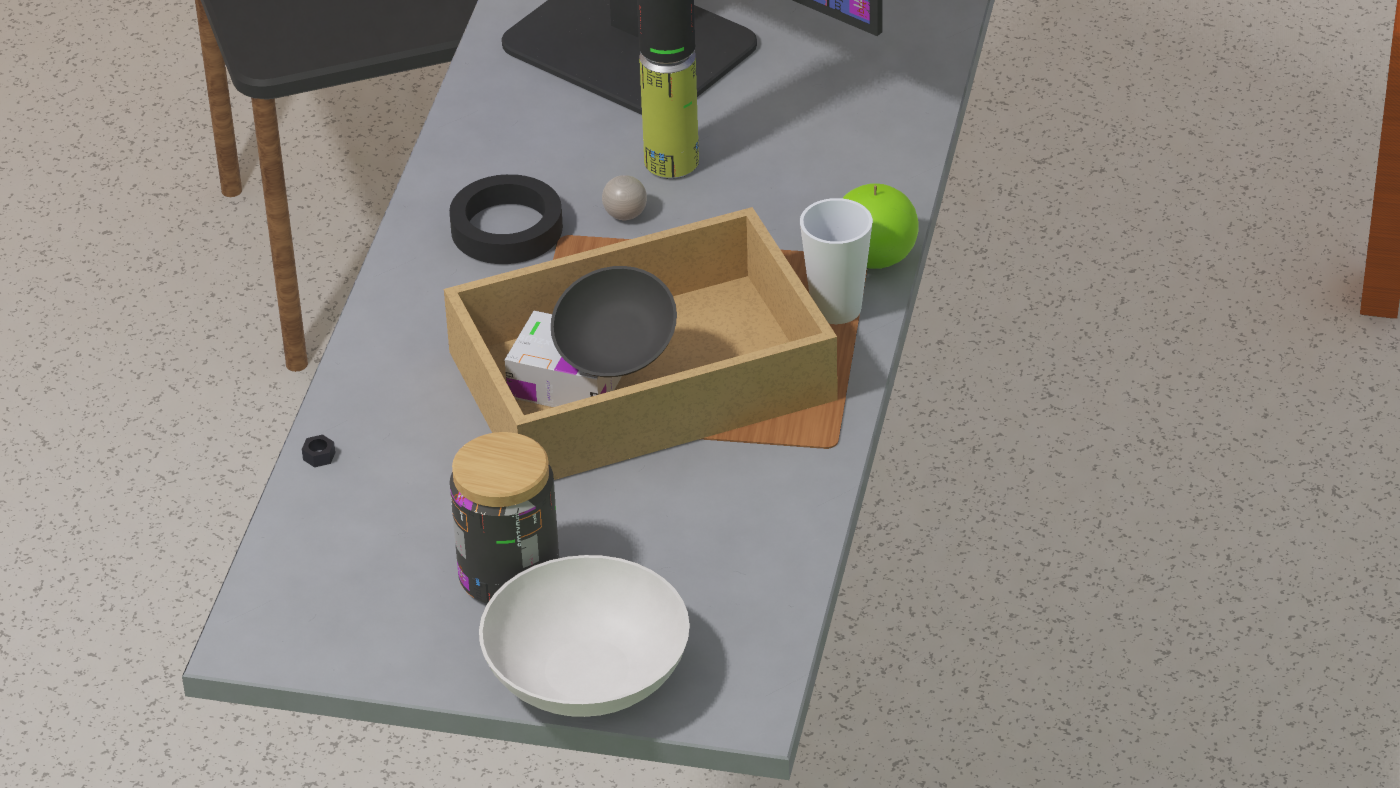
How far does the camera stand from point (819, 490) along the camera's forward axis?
3.289m

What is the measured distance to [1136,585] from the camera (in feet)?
14.638

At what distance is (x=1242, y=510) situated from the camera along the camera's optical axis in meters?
4.554

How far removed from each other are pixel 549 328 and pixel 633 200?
0.725ft

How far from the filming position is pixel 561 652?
3.142 m

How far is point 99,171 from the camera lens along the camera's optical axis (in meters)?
5.116

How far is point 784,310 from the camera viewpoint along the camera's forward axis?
3.421 m

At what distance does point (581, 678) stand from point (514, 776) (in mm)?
1160

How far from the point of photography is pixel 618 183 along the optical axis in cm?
355.4

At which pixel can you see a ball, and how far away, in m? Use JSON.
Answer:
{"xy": [624, 197], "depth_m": 3.549}

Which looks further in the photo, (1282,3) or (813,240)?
(1282,3)

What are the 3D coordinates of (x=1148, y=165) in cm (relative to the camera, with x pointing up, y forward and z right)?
(30.8, 506.6, 60.4)

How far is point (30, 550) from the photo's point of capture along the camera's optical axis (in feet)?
14.948

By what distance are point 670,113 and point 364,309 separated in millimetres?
349

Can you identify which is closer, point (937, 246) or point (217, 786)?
point (217, 786)

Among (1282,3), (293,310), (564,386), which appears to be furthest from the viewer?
(1282,3)

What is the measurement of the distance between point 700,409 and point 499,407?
0.177 m

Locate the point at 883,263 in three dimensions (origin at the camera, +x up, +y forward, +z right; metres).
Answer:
(0.121, 3.482, 0.170)

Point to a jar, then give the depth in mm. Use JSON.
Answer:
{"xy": [501, 511], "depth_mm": 3113}
